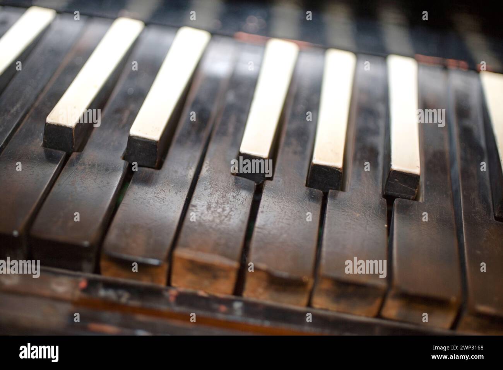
The physical width of the black piano key at (427, 223) comes out to 0.026 meters.
The photo places the black piano key at (427, 223) at a depth of 0.326 meters.
